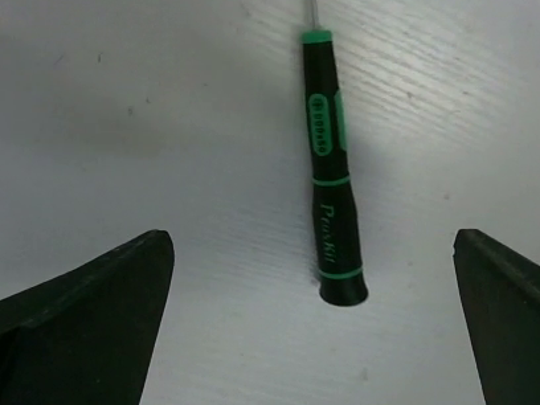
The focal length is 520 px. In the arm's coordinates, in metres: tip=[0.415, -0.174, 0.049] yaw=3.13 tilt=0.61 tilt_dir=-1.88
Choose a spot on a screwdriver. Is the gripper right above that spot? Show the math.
Screwdriver: at (335, 212)
Spot straight below the gripper: (294, 198)
Gap right in the image ≈ 0.013 m
Gap up in the image ≈ -0.002 m
Image right, in the arm's axes = (cos(yaw), sin(yaw)) = (cos(3.13), sin(3.13)) = (-1.000, 0.012)
Image up, in the arm's axes = (-sin(yaw), cos(yaw)) = (-0.012, -1.000)
Move = gap right * image right + gap up * image up = 0.013 * (-1.000, 0.012) + (-0.002) * (-0.012, -1.000) = (-0.013, 0.002) m
Target = tip + move = (0.415, -0.174) + (-0.013, 0.002) = (0.402, -0.172) m
Distance to move = sqrt((-0.013)^2 + 0.002^2) = 0.013 m
Lined up (within 0.02 m)? 0.013 < 0.02, so yes
